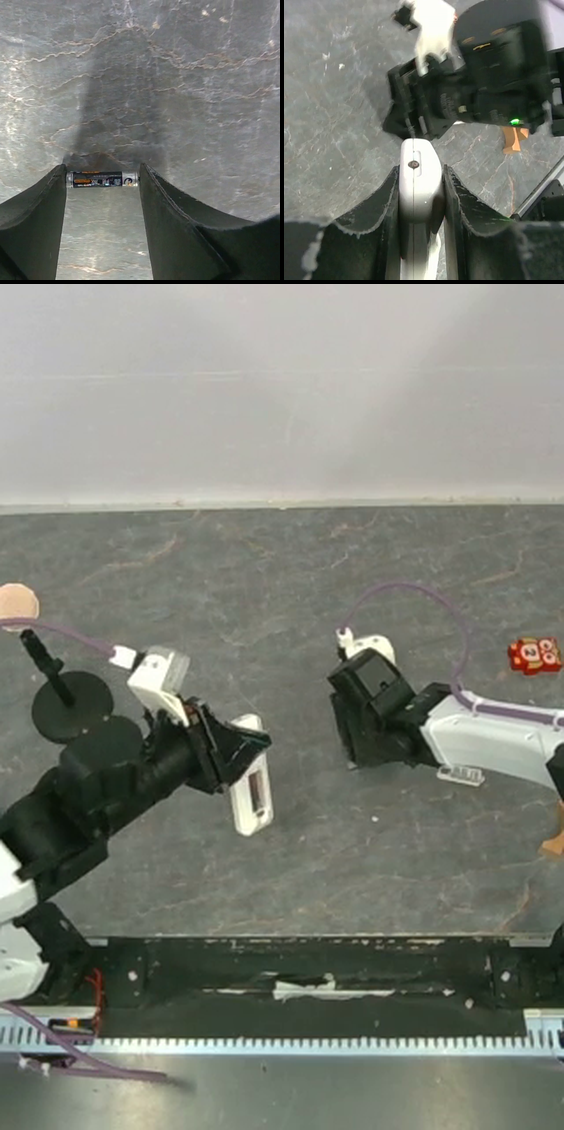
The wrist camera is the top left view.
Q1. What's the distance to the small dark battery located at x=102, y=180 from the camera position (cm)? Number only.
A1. 15.2

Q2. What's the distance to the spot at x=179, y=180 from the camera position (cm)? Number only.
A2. 16.4

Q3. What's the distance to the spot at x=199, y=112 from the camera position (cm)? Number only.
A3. 15.2

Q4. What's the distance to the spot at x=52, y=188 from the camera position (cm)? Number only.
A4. 10.1

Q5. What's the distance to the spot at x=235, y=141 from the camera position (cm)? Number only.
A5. 16.1

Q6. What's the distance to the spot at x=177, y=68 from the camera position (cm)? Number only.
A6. 14.2

